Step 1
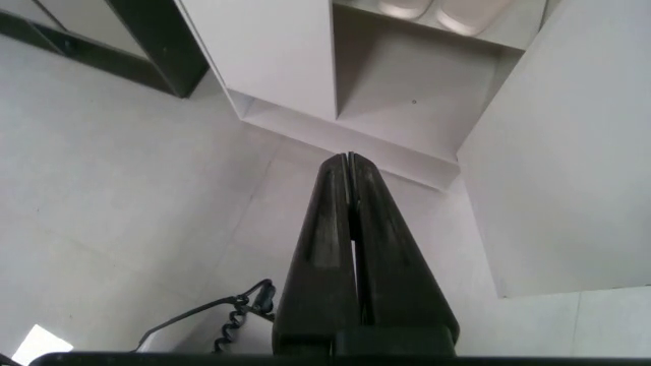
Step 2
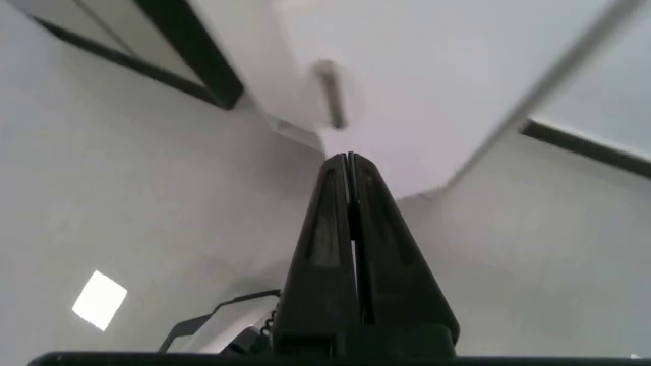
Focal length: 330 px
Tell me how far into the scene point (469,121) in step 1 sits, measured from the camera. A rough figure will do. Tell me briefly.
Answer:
737 millimeters from the camera.
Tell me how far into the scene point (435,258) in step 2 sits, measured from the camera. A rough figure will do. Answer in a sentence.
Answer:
It's roughly 822 millimeters from the lens.
